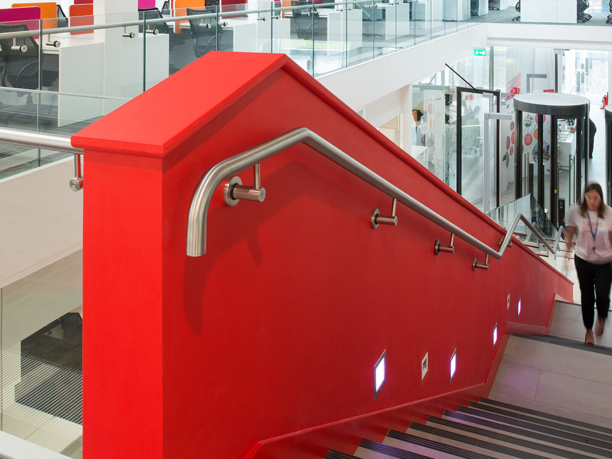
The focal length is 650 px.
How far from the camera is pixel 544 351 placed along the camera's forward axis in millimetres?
5565

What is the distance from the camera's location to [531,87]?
20020 millimetres

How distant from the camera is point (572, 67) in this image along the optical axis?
22.0 m

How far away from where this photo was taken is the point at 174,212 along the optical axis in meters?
1.30

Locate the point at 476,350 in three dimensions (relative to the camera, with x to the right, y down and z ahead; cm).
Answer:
(122, 87, 460)

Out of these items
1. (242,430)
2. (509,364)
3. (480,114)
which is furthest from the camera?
(480,114)

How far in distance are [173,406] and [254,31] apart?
6687mm

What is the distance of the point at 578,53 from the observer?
22250 mm

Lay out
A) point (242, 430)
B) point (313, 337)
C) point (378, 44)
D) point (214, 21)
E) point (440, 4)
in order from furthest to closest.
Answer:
point (440, 4), point (378, 44), point (214, 21), point (313, 337), point (242, 430)

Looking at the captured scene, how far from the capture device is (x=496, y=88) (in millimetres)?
17803

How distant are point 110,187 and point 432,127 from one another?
1352 centimetres

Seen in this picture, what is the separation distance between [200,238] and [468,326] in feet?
11.2

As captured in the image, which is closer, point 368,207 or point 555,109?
point 368,207

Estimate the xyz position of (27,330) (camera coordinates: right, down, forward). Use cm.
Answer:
(-70, 26, 168)

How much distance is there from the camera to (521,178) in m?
15.1

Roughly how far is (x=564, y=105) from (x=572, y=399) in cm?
787

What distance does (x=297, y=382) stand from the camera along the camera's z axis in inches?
76.2

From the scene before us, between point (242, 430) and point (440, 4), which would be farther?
point (440, 4)

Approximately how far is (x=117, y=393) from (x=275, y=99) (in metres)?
0.79

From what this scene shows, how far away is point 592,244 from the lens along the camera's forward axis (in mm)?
5358

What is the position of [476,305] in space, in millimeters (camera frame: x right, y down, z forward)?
(1191, 532, 4500)

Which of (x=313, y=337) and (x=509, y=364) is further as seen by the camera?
(x=509, y=364)

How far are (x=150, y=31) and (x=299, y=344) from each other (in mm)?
5182
